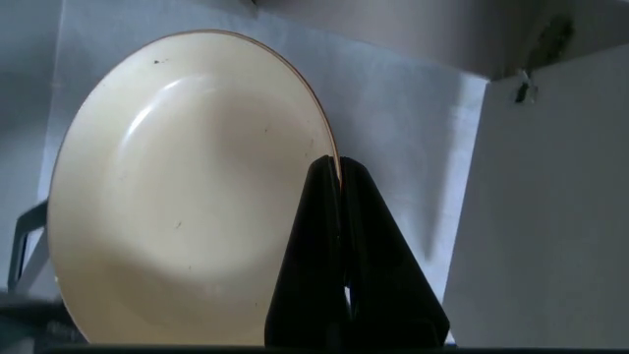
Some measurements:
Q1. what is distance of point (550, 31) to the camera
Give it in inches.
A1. It's about 14.0 inches away.

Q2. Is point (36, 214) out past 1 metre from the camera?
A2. No

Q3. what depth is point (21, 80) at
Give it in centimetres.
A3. Around 66.4 centimetres.

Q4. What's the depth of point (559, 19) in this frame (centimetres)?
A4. I'd estimate 34.5 centimetres.

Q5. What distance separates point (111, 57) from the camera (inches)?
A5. About 28.9 inches from the camera.

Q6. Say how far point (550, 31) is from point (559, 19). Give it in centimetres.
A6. approx 1.4 centimetres

